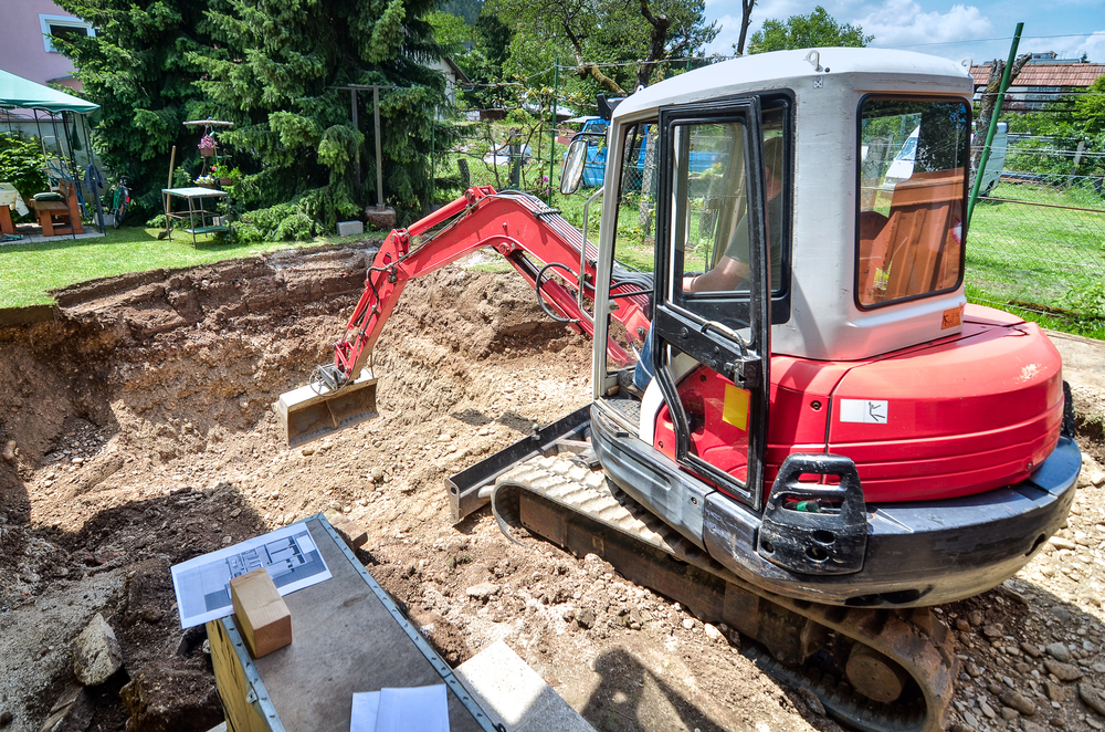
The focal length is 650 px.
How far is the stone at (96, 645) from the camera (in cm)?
351.6
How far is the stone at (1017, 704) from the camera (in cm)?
324.4
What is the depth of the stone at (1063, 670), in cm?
343.4
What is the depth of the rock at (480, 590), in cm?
394.3
